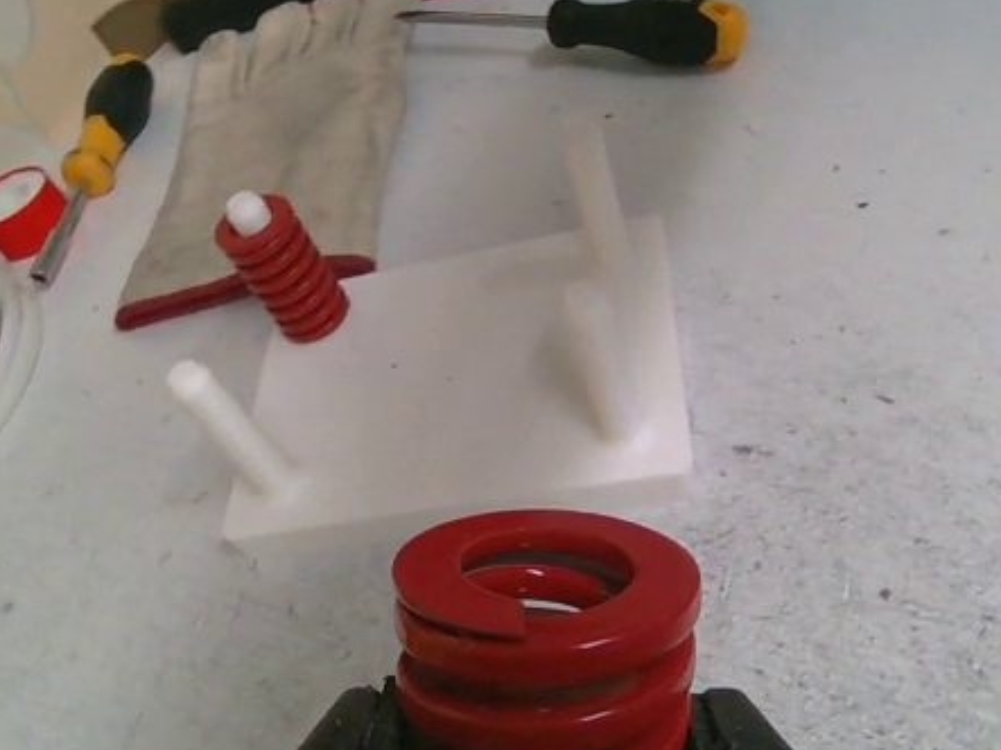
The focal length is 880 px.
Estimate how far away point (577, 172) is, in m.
0.342
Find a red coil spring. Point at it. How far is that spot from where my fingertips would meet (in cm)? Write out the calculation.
Where the fingertips would meet: pixel (554, 743), depth ~ 9.5 cm
Red coil spring: pixel (545, 717), depth ~ 7.9 cm
Forward = object depth - fingertip depth = 7.9 - 9.5 = -1.6 cm
Right of the fingertips ~ -0.1 cm
Down from the fingertips ~ -0.8 cm
Straight-line distance = sqrt(forward**2 + right**2 + down**2) = sqrt((-1.6)**2 + (-0.1)**2 + (-0.8)**2) = 1.8 cm
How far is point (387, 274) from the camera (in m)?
0.353
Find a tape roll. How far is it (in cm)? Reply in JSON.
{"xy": [14, 213], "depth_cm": 44.5}
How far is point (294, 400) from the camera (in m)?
0.326
